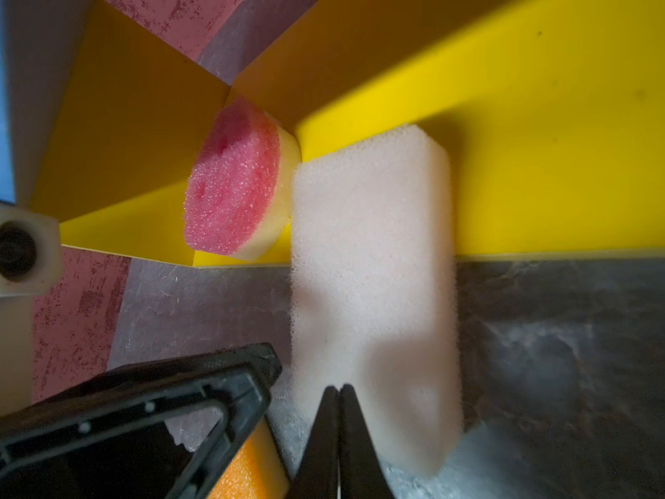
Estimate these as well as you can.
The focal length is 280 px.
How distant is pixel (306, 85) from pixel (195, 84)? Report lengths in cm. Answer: roughly 15.8 cm
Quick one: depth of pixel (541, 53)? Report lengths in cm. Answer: roughly 10.3 cm
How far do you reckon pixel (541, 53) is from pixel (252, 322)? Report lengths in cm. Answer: roughly 21.8 cm
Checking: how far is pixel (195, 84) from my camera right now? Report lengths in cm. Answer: roughly 29.1 cm
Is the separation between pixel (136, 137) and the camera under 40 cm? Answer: yes
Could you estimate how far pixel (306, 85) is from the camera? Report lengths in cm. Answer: roughly 20.8 cm
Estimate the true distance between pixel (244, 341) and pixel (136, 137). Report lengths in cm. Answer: roughly 19.9 cm
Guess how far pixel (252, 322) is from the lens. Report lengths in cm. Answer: roughly 21.7 cm
